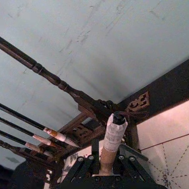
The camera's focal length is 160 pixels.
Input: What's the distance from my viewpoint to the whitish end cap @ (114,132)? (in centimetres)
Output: Maybe 12.1 centimetres.
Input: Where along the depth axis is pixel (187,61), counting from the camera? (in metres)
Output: About 0.282 metres from the camera.
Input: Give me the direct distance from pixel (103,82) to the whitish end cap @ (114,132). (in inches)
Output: ~9.6 inches
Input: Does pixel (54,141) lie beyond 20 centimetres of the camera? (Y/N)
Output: Y
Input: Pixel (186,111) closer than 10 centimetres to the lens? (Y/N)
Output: N
